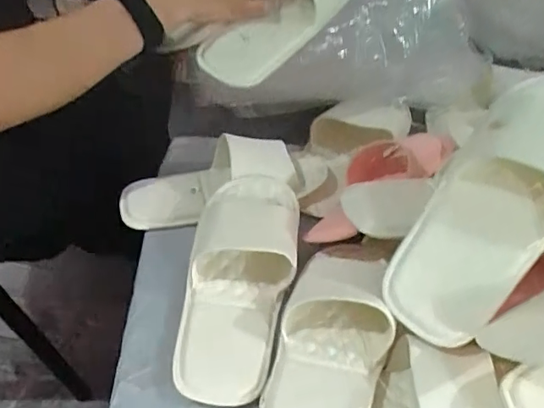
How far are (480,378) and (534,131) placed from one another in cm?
21.3

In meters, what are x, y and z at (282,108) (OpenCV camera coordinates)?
(0.016, -0.133, 0.753)

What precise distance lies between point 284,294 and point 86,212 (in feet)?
1.289

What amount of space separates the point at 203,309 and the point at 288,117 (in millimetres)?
353

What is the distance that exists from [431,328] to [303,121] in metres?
0.409

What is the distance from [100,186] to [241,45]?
10.72 inches

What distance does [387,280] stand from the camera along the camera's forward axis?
0.444 metres

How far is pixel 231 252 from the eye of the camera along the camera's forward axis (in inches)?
20.48

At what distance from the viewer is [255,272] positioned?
1.711 ft

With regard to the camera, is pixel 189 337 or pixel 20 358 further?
pixel 20 358

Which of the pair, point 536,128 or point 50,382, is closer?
point 536,128

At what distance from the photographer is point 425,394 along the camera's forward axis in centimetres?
40.0

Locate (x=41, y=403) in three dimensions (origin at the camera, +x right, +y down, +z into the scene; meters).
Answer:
(-0.444, 0.385, 1.058)

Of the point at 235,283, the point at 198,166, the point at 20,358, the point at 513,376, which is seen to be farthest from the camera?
the point at 20,358

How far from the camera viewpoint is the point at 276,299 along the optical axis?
1.678ft

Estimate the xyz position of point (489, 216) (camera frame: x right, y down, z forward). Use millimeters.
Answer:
(199, 11, 483)

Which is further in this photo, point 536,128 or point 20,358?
point 20,358

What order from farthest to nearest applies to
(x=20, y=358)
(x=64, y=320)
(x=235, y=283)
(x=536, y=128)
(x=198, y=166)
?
(x=64, y=320)
(x=20, y=358)
(x=198, y=166)
(x=235, y=283)
(x=536, y=128)

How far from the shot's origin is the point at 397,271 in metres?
0.445

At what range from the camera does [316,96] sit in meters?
0.760

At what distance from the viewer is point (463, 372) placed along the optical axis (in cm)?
41.8

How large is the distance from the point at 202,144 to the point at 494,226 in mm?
356

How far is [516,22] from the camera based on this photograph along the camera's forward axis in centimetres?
80.2
